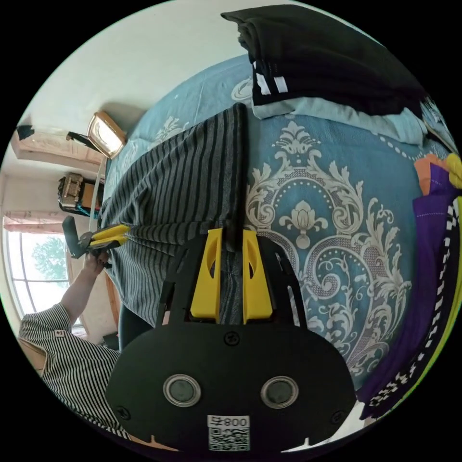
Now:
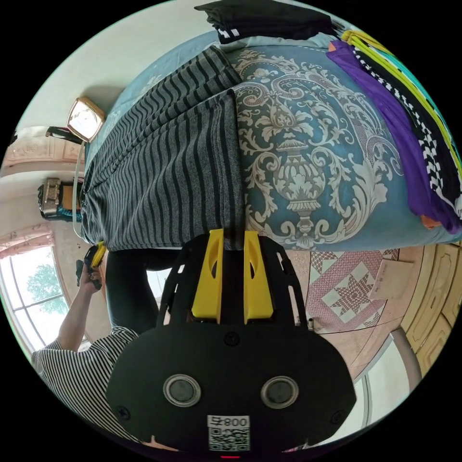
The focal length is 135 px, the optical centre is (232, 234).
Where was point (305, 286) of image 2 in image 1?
hidden
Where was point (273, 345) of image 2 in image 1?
on the gripper
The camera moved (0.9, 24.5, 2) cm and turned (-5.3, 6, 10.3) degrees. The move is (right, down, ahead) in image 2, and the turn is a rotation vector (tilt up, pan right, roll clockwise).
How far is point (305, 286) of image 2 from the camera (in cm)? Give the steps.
Match in image 1: hidden, so can't triangulate
Depth ≈ 62.3 cm
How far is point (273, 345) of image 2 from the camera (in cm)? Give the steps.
Match in image 1: it moves with the camera, so can't triangulate
Depth ≈ 4.1 cm
